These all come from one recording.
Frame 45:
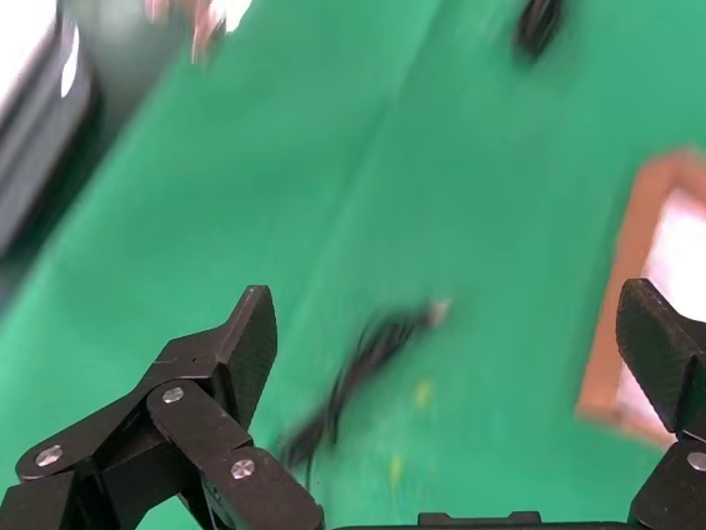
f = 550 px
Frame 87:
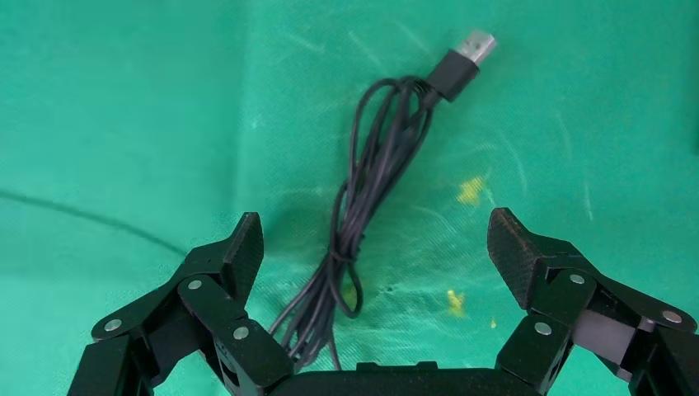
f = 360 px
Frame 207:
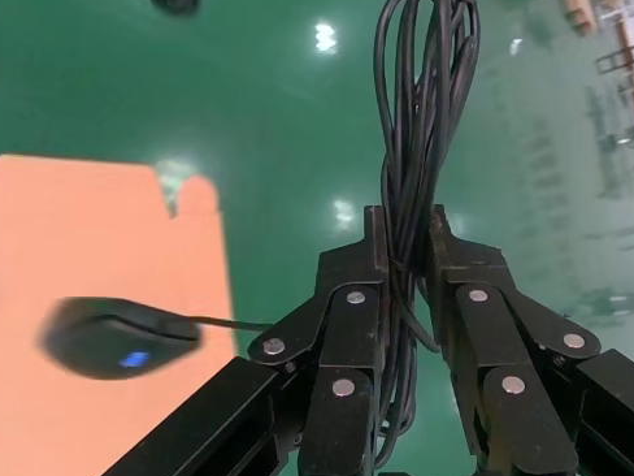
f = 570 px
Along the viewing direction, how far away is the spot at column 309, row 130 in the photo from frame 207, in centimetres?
~85.4 centimeters
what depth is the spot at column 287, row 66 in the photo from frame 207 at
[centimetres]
~84.9 centimeters
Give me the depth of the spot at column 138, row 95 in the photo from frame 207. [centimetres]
~63.9 centimeters
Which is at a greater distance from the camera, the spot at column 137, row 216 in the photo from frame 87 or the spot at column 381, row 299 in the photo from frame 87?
the spot at column 381, row 299 in the photo from frame 87
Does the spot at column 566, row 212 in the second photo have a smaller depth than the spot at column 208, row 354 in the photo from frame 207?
yep
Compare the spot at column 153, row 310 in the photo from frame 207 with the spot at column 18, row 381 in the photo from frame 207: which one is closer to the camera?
the spot at column 18, row 381 in the photo from frame 207
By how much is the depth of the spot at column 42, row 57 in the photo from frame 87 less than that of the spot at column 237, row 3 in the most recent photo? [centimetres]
66.0 centimeters
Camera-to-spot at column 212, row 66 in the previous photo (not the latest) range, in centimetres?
~14.9 centimeters
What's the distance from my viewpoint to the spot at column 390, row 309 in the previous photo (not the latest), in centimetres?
~18.2 centimeters
